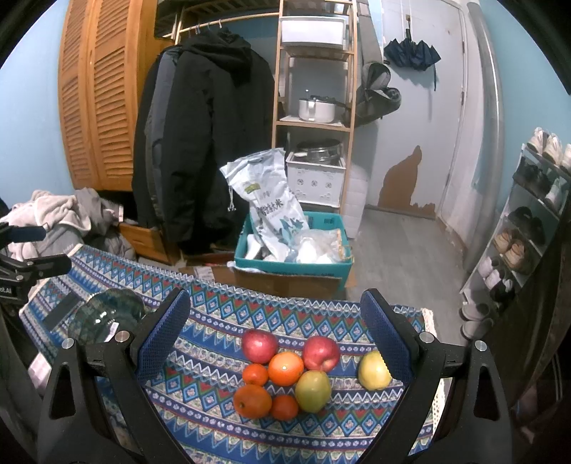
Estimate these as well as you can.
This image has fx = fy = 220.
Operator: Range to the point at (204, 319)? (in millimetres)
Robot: 428 mm
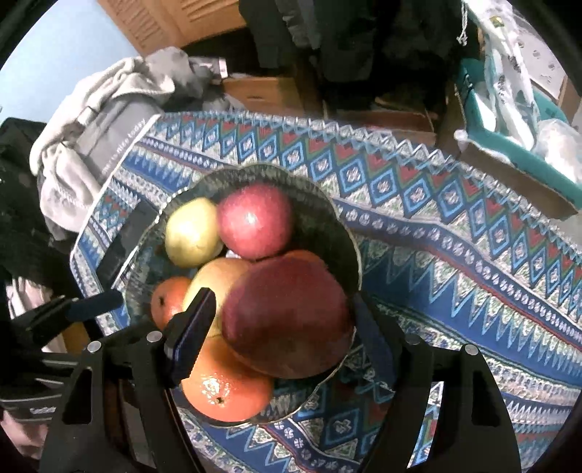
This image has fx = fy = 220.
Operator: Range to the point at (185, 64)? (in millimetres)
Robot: 504 mm
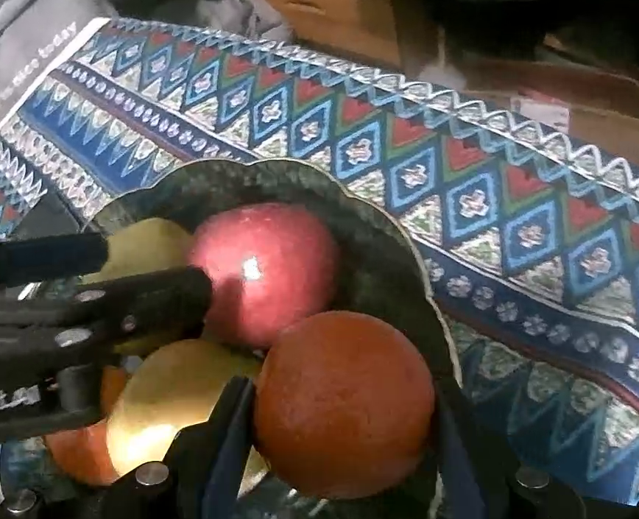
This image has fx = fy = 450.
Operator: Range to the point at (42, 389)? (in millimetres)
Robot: 78 mm
